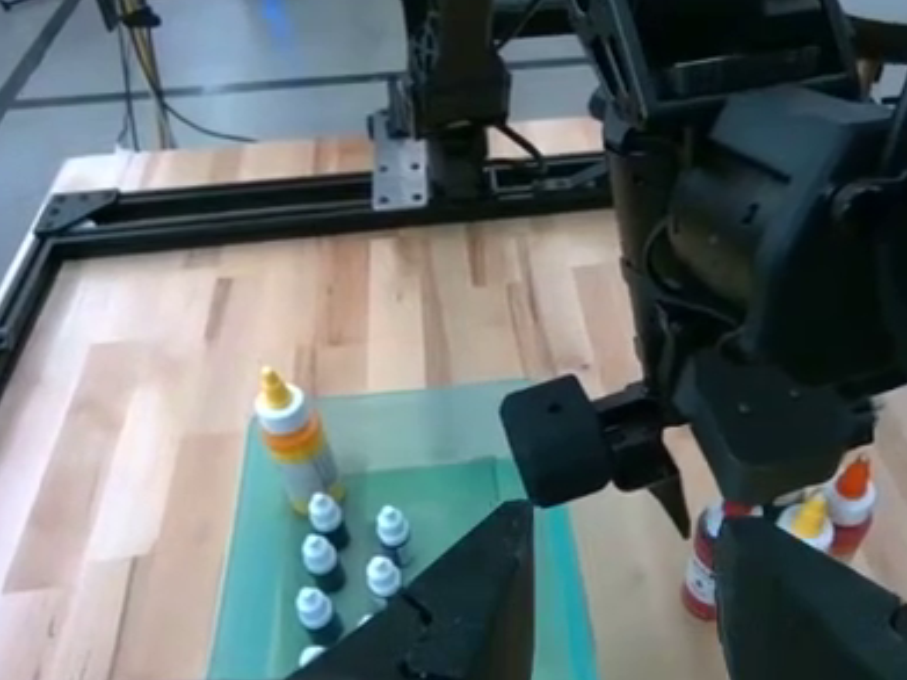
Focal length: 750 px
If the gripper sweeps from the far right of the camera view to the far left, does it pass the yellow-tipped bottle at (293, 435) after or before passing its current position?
after
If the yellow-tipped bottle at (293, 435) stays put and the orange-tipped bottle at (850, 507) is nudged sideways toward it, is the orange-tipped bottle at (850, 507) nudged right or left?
left
